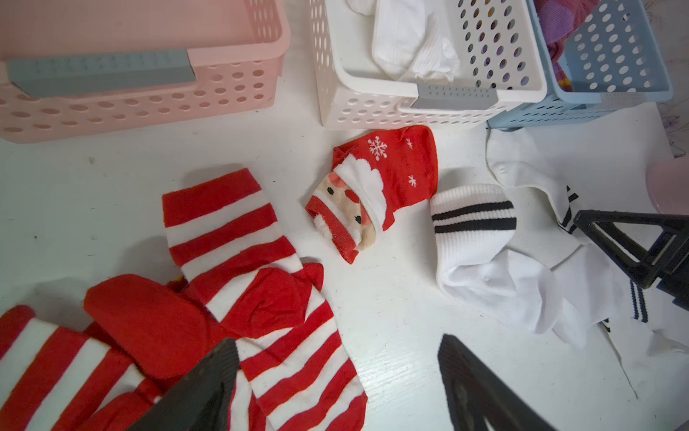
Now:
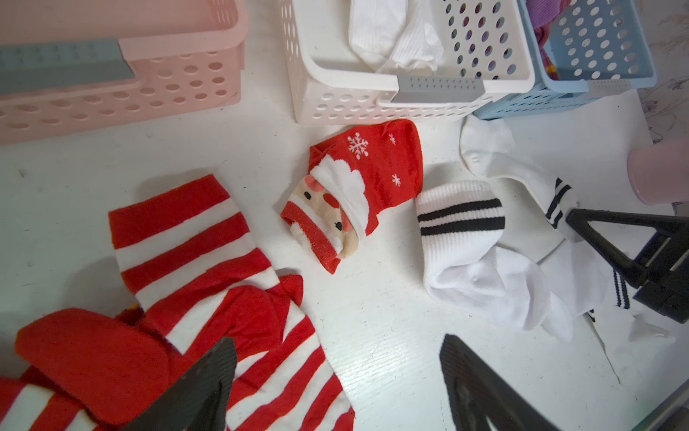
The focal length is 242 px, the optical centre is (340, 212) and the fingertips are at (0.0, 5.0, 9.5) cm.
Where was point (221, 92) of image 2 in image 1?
[258, 96]
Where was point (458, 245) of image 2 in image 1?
[470, 243]
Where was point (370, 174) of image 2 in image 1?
[388, 174]
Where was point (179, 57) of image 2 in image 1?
[231, 65]
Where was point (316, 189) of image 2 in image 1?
[338, 185]
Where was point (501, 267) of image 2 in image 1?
[513, 270]
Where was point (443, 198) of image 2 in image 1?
[456, 200]
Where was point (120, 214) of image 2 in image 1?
[171, 197]
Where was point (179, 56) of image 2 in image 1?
[231, 64]
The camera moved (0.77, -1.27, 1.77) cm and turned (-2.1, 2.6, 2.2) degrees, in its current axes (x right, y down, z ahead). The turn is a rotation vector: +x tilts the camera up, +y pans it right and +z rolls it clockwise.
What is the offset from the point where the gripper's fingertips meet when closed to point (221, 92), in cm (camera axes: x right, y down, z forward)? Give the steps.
In image 1: (258, 96)
Lens distortion: small, but non-square pixels can throw off triangulation
Depth by eye ≈ 18.7 cm
Right of the camera ≈ -9.2 cm
Down from the camera ≈ -8.7 cm
Offset = (right, down, depth) - fingertips = (-9.2, -8.7, 18.7) - (0.0, 5.0, 9.5) = (-9.2, -13.7, 9.2) cm
If I closed now, would that point be between the fingertips? no
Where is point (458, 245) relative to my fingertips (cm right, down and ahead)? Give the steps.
In image 1: (470, 243)
Lens distortion: small
With the camera's turn undone = (470, 243) rotated by (2.1, -2.6, -2.2) degrees = (457, 229)
Shift in y = 229 - 245 = -16 px
Pixels from centre = 229 - 212 = 17 px
Depth = (focal length × move down - pixels from centre × move ahead) / shift = (242 × (-1.27) - 17 × 1.77) / (-16) = (-307.34 - 30.09) / (-16) = -337.43 / (-16) = 21.1 cm
Right of the camera ≈ 10.3 cm
Down from the camera ≈ 2.7 cm
Offset = (right, down, depth) - fingertips = (10.3, 2.7, 21.1) - (0.0, 5.0, 9.5) = (10.3, -2.3, 11.6) cm
If I closed now, would that point be between the fingertips? no
